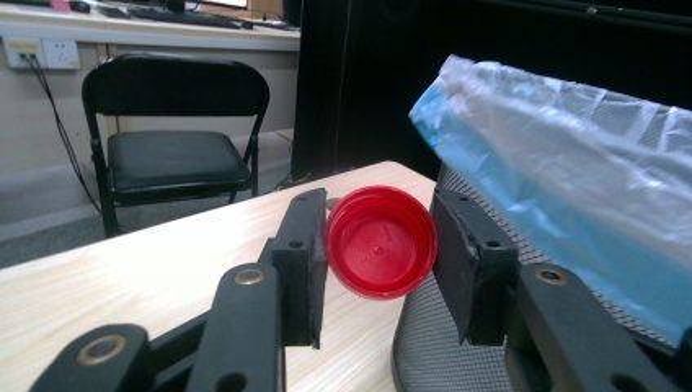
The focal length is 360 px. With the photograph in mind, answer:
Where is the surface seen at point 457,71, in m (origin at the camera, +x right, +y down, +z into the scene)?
(0.068, -0.077, 0.216)

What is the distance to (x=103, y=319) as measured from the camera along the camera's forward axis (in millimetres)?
331

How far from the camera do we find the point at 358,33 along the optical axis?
1610mm

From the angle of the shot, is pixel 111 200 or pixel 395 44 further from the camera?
pixel 395 44

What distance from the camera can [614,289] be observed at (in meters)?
0.135

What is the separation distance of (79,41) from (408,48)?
4.008 feet

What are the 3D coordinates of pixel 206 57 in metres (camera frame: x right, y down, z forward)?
(-0.339, -0.335, 0.854)

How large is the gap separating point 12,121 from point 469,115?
1492mm

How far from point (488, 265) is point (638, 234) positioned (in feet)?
0.302

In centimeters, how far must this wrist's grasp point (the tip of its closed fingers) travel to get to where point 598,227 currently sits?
9.0

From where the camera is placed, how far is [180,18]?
1557 mm

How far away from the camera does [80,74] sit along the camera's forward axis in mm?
1197

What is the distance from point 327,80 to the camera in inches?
64.31

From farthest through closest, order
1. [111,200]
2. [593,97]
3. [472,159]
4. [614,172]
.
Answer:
[111,200] > [593,97] > [472,159] > [614,172]

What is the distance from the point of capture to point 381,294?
0.089m

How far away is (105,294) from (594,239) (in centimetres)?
41.1

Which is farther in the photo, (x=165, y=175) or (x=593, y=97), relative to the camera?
(x=165, y=175)

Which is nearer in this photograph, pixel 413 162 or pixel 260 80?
pixel 260 80

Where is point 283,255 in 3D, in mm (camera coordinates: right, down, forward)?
(-13, 12, 72)

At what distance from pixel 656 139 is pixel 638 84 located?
1.023 metres

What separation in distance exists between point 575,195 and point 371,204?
0.094m

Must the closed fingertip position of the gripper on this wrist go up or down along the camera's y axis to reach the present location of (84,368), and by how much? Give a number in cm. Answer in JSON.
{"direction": "down", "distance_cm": 1.7}

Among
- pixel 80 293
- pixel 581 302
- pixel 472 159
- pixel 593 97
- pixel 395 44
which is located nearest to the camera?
pixel 581 302

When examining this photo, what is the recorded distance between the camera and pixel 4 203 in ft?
4.466

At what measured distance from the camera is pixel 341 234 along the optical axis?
98mm

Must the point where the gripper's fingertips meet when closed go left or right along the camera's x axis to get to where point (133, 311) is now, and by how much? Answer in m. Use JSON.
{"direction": "left", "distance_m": 0.218}

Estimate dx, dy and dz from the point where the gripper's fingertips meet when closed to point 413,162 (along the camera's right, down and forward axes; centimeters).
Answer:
(31.0, -16.8, 157.0)
